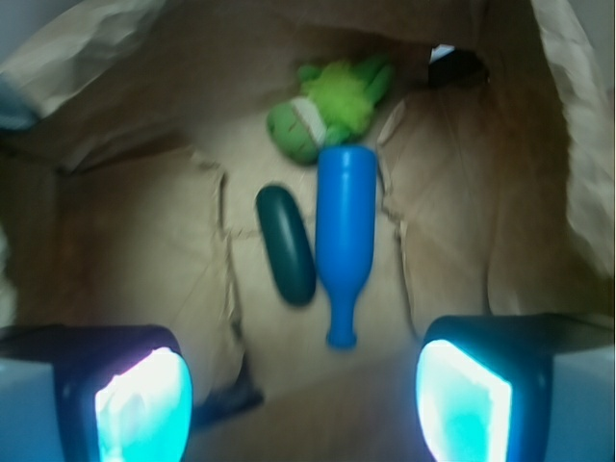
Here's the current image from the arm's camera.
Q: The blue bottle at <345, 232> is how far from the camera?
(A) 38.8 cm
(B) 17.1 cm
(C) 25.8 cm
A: (B) 17.1 cm
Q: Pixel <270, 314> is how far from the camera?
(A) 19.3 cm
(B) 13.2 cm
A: (A) 19.3 cm
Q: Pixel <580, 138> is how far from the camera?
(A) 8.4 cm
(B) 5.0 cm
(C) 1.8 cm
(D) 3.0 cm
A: (A) 8.4 cm
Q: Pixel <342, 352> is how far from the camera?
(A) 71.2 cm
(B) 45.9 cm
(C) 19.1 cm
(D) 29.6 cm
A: (C) 19.1 cm
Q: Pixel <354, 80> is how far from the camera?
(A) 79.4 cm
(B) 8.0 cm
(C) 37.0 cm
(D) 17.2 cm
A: (D) 17.2 cm
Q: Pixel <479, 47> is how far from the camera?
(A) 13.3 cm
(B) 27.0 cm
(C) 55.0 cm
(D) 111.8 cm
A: (A) 13.3 cm
